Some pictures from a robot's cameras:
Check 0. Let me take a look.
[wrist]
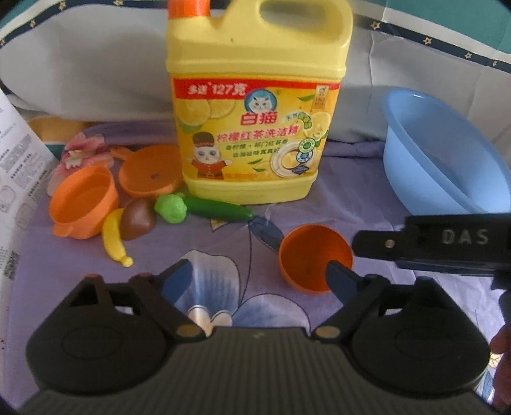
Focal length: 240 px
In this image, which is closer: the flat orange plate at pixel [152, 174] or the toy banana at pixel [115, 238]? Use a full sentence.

The nearer to the camera, of the flat orange plate at pixel [152, 174] and the toy banana at pixel [115, 238], is the toy banana.

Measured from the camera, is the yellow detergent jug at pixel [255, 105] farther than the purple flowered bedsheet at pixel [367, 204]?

No

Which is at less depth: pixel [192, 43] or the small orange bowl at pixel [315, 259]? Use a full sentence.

Comparing pixel [192, 43] and the small orange bowl at pixel [315, 259], the smaller distance from the camera belongs to pixel [192, 43].

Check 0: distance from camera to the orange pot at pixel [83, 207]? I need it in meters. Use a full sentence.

Measured from the camera, the orange pot at pixel [83, 207] is 0.238 m away.

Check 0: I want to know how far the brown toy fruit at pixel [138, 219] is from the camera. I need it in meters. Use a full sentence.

The brown toy fruit at pixel [138, 219] lies at roughly 0.231 m from the camera.

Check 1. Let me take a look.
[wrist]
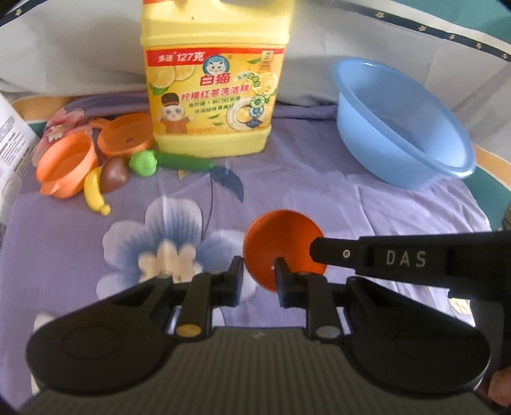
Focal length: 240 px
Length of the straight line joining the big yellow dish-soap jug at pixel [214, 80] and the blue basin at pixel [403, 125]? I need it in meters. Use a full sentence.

The blue basin at pixel [403, 125] lies at a distance from the big yellow dish-soap jug at pixel [214, 80] of about 0.397 m.

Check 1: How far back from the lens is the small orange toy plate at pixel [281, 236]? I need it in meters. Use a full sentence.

The range from the camera to the small orange toy plate at pixel [281, 236] is 0.174 m.

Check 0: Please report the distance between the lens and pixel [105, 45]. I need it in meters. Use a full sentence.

The estimated depth of pixel [105, 45] from the camera is 0.211 m.

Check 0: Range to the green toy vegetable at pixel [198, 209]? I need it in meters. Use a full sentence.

The green toy vegetable at pixel [198, 209] is at a depth of 0.252 m.

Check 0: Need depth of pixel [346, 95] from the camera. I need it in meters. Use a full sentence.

Measured from the camera, pixel [346, 95] is 0.312 m away.

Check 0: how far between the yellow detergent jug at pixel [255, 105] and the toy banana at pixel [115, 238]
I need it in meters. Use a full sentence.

As the crow flies, the yellow detergent jug at pixel [255, 105] to the toy banana at pixel [115, 238] is 0.187 m.

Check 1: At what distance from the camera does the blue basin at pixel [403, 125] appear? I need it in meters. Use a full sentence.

The blue basin at pixel [403, 125] is at a depth of 0.406 m.

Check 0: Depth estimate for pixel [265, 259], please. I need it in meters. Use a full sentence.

The distance from the camera to pixel [265, 259] is 0.229 m.

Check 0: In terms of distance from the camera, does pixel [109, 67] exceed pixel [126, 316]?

Yes

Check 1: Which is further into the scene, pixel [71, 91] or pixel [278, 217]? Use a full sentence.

Between pixel [71, 91] and pixel [278, 217], the one lying at greater depth is pixel [71, 91].

